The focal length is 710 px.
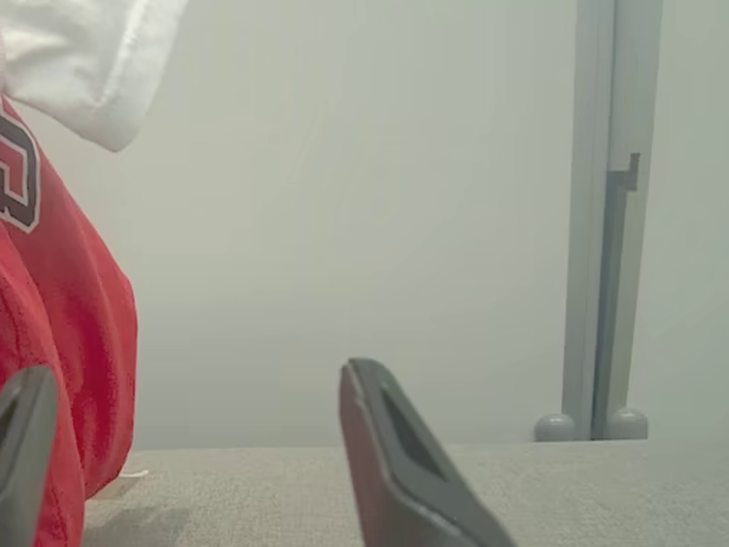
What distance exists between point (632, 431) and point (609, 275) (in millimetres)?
161

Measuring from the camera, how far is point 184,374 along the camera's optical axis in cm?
75.5

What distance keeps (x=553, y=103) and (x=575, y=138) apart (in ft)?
0.123

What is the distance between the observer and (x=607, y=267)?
74.4 centimetres

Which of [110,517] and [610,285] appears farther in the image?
[610,285]

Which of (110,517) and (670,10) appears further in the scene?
(670,10)

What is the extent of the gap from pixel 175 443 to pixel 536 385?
38.7 cm

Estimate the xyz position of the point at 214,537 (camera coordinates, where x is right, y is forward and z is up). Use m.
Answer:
(-0.081, 0.371, -0.145)

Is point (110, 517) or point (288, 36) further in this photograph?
point (288, 36)

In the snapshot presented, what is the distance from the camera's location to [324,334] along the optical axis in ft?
2.460

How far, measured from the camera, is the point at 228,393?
0.761m

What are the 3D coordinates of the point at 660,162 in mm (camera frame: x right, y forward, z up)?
(259, 725, 98)

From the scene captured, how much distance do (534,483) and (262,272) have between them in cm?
37.8

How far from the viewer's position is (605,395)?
0.769 metres

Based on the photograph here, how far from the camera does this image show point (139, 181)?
2.322ft

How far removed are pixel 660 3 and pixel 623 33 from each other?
0.117ft

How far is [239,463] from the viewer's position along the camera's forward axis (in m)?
0.467

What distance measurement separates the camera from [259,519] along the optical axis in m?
0.393

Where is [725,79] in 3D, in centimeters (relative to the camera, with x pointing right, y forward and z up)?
(30.3, 70.8, 16.6)

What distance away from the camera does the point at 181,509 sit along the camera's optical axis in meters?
0.403

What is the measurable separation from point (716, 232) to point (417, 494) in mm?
725
